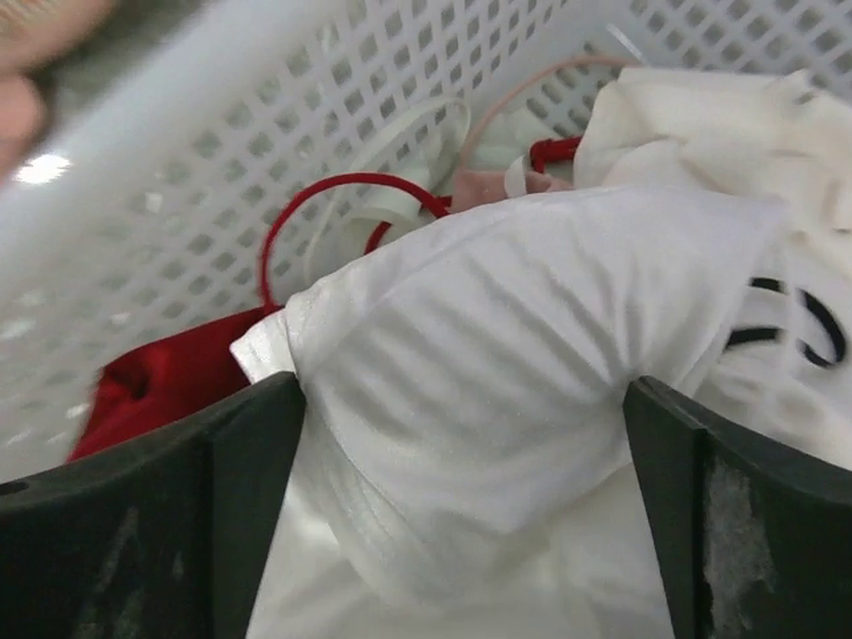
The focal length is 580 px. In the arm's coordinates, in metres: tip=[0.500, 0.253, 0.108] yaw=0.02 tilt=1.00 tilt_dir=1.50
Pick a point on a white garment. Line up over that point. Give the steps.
White garment: pixel (477, 338)
Going straight down, the gripper lands at: (463, 389)
Error right in the picture ≈ 0.001 m
Error up in the picture ≈ 0.012 m
Picture right, in the arm's axes = (cos(yaw), sin(yaw)) = (cos(0.02), sin(0.02)) = (1.000, 0.020)
Picture up, in the arm's axes = (-sin(yaw), cos(yaw)) = (-0.020, 1.000)
Move = error right × picture right + error up × picture up = 0.001 × (1.000, 0.020) + 0.012 × (-0.020, 1.000) = (0.001, 0.012) m
New position = tip + move = (0.500, 0.253) + (0.001, 0.012) = (0.501, 0.265) m
Distance to move = √(0.001² + 0.012²) = 0.012 m
Lined up before moving (within 0.02 m)? 0.012 < 0.02, so yes
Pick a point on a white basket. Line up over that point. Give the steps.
White basket: pixel (100, 258)
Going straight down, the gripper lands at: (463, 389)
Error right in the picture ≈ -0.088 m
Error up in the picture ≈ 0.031 m
Picture right, in the arm's axes = (cos(yaw), sin(yaw)) = (cos(0.02), sin(0.02)) = (1.000, 0.020)
Picture up, in the arm's axes = (-sin(yaw), cos(yaw)) = (-0.020, 1.000)
Move = error right × picture right + error up × picture up = -0.088 × (1.000, 0.020) + 0.031 × (-0.020, 1.000) = (-0.089, 0.029) m
New position = tip + move = (0.500, 0.253) + (-0.089, 0.029) = (0.411, 0.282) m
Distance to move = √((-0.089)² + 0.029²) = 0.094 m
Lined up before moving (within 0.02 m)? 0.094 ≥ 0.02, so no
